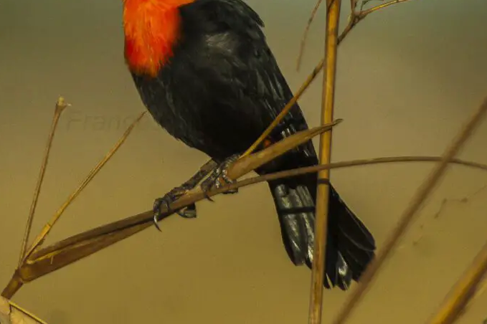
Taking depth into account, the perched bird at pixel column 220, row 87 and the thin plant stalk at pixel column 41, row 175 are 15.6 cm apart.
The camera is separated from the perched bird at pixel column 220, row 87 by 52.4 cm.
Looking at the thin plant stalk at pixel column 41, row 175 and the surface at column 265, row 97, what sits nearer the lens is the thin plant stalk at pixel column 41, row 175.
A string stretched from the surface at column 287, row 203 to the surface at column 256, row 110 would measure 5.8 cm.
